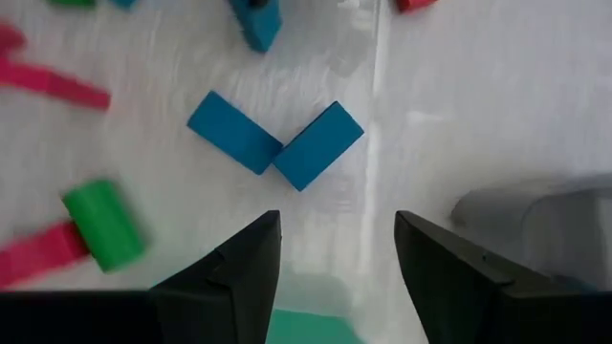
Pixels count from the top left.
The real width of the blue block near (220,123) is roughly 3 centimetres.
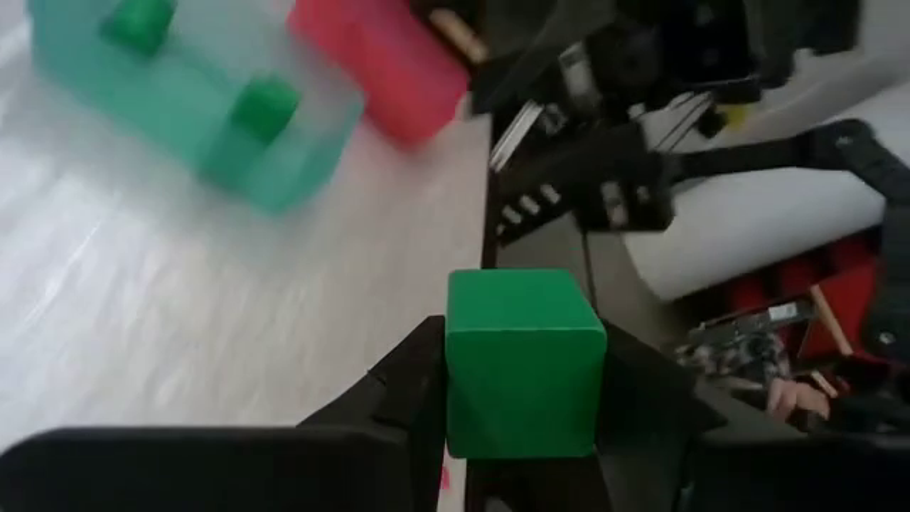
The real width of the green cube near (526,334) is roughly 3 centimetres.
